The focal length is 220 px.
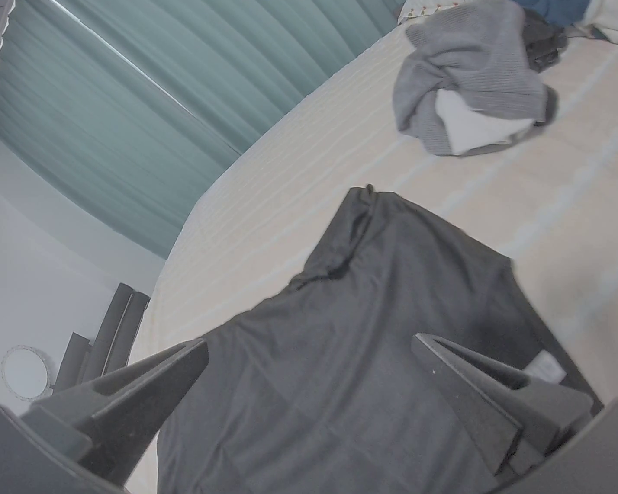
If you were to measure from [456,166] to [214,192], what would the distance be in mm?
1143

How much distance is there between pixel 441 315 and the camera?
0.166 m

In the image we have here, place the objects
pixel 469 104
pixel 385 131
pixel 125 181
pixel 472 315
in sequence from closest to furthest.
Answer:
pixel 472 315 → pixel 469 104 → pixel 385 131 → pixel 125 181

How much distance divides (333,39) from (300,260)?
1351mm

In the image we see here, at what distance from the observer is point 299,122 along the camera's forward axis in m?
0.741

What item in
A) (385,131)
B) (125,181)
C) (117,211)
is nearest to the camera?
(385,131)

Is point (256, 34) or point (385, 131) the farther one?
point (256, 34)

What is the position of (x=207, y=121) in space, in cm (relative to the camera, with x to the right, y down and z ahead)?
(-66.9, -81.8, 126.0)

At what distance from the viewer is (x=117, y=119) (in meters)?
1.147

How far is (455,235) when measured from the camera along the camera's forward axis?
0.179m

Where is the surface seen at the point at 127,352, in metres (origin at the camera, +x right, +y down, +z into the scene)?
(-1.559, 0.943, 1.515)

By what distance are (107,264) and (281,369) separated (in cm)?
247.8

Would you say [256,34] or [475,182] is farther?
[256,34]

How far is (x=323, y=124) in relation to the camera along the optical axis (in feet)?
1.858

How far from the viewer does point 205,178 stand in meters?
1.572

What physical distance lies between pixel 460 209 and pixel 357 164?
0.656 ft

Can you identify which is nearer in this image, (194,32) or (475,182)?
(475,182)

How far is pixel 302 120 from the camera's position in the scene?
743mm

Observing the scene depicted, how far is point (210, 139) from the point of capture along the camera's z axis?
4.432 feet

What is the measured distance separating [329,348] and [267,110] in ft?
4.675

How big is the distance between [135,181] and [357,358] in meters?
2.122

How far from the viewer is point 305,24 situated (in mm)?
893

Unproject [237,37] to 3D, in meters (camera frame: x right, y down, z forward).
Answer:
(-0.401, -1.166, 0.913)
